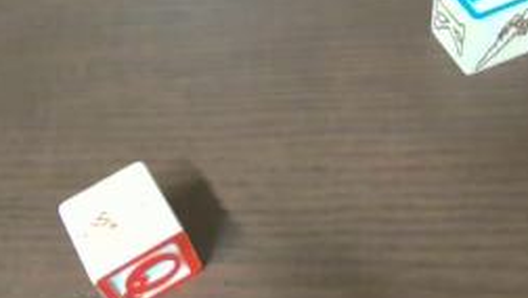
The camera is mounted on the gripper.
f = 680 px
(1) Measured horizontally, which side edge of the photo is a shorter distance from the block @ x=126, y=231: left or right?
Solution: left
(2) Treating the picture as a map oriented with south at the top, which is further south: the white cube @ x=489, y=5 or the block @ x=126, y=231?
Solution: the white cube
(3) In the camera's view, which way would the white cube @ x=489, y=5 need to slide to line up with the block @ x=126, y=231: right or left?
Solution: left
